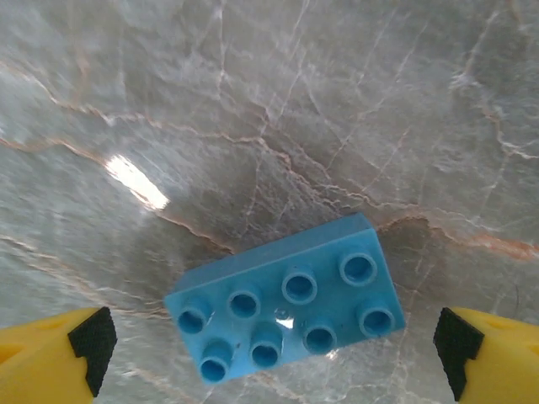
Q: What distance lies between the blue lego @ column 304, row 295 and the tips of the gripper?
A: My estimate: 1.3 cm.
